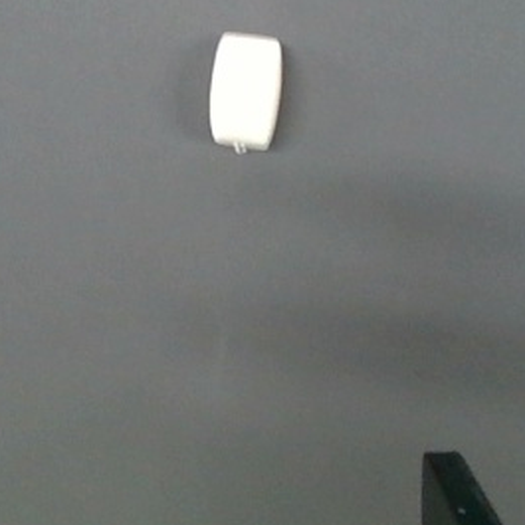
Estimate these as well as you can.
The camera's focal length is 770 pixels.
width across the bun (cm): 4.1
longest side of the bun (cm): 7.0
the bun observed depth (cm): 42.6
